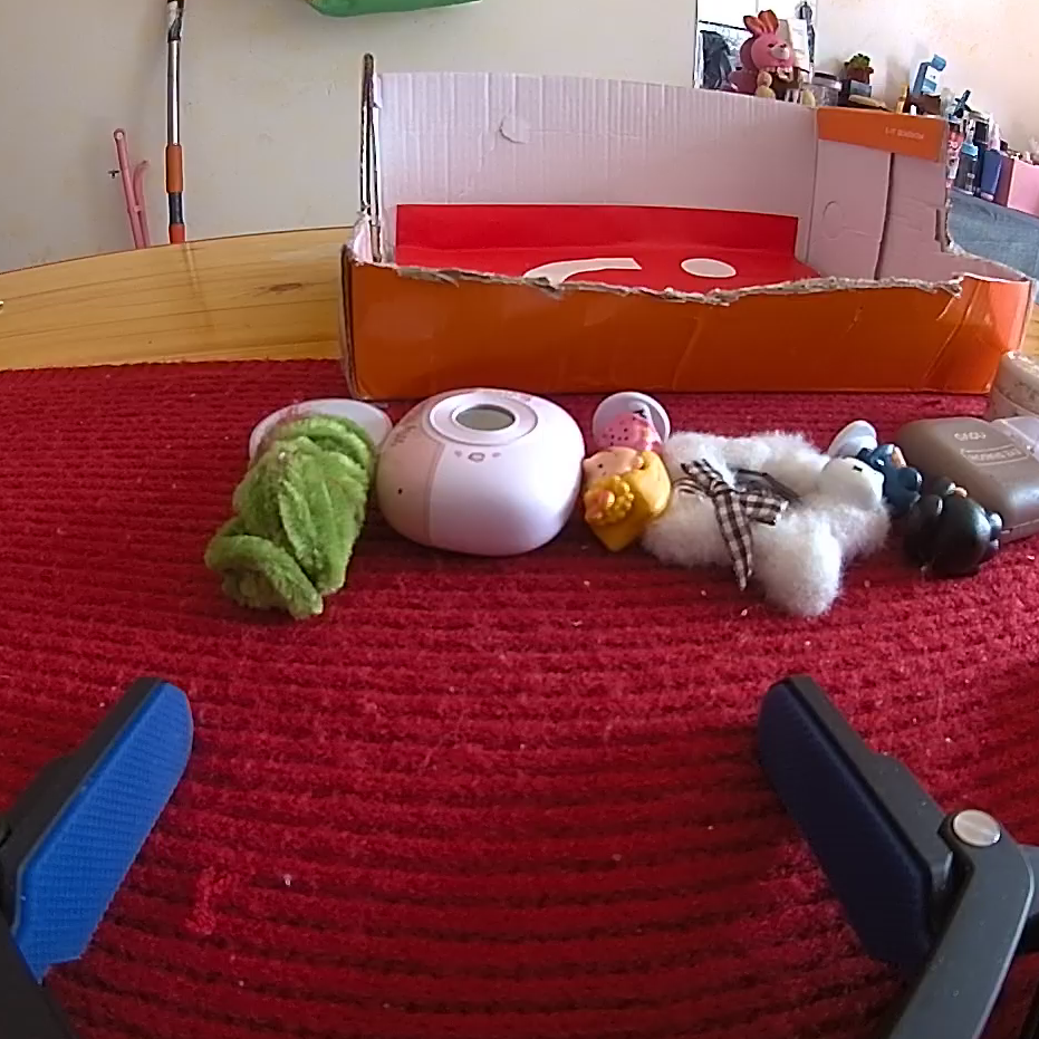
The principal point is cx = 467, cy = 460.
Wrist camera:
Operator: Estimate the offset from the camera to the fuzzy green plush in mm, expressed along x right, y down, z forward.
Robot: [-33, 7, 124]
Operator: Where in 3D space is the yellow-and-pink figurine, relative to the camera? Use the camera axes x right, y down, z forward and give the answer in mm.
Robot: [32, 0, 142]
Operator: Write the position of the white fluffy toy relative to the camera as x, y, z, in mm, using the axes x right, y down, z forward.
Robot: [61, 8, 135]
